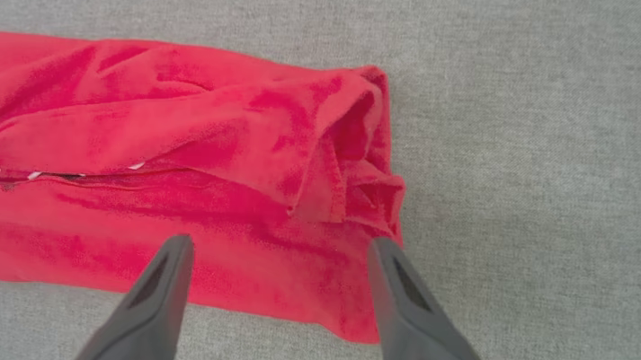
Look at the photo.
How far is the garment at x=103, y=118 from me, looking through this camera? Reply in plain English. -> Around 205mm.
Quick one: depth of point x=421, y=68? Reply in plain English. -> Around 206mm.
Work out how far point x=199, y=6 is from the camera's viewpoint. Reply in plain English. -> Its depth is about 230mm.
